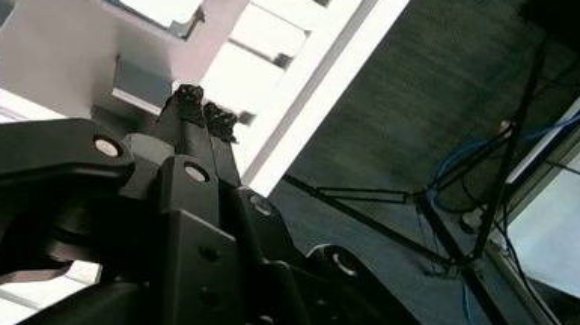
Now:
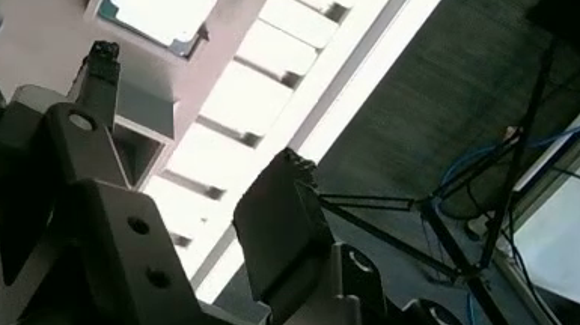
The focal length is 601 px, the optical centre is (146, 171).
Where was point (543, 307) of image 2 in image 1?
[535, 297]
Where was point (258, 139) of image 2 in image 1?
[252, 117]
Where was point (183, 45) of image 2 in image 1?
[181, 27]
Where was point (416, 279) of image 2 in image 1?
[412, 271]
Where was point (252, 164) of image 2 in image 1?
[245, 144]
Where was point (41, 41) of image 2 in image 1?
[50, 23]
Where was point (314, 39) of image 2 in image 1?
[303, 23]
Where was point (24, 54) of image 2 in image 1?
[34, 36]
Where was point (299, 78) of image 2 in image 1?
[289, 60]
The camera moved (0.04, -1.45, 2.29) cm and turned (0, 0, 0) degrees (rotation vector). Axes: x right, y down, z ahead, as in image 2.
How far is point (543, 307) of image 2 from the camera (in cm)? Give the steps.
Same point in image 1: (535, 297)
Lens distortion: too large to triangulate
Depth ~ 111.9 cm
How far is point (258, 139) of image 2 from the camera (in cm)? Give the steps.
Same point in image 1: (252, 117)
Lens distortion: small
Without the rotation = (252, 117) rotated by (0, 0, 0) degrees = (252, 117)
Shift in y = 117 - 139 = -22 px
Pixels from centre = 117 - 171 = -54 px
Depth = (focal length * move down - pixels from centre * move ahead) / shift = (601 * (-1.45) - (-54) * 2.29) / (-22) = (-871.45 - (-123.66)) / (-22) = -747.79 / (-22) = 34.0 cm
